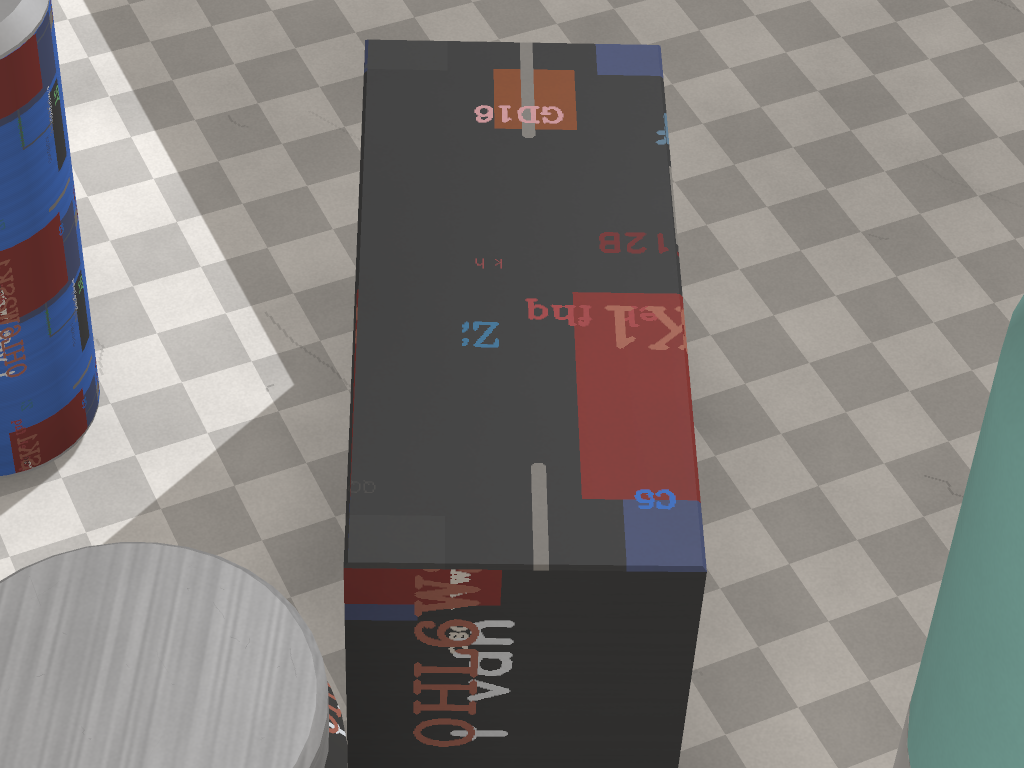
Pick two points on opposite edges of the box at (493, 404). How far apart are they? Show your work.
Real span ≈ 6.9 cm
Endpoints: (350, 404), (691, 404)
Span in pixels = 691 - 350 = 341 px
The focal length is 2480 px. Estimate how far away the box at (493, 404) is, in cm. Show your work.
Depth = focal length * real span / span in pixels = 2480 * 6.9 / 341 = 50.2 cm
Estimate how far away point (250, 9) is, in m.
0.736
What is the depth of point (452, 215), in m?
0.538
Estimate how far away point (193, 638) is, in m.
0.450
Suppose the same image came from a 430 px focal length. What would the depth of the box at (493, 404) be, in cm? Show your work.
Depth = focal length * real span / span in pixels = 430 * 6.9 / 341 = 8.7 cm
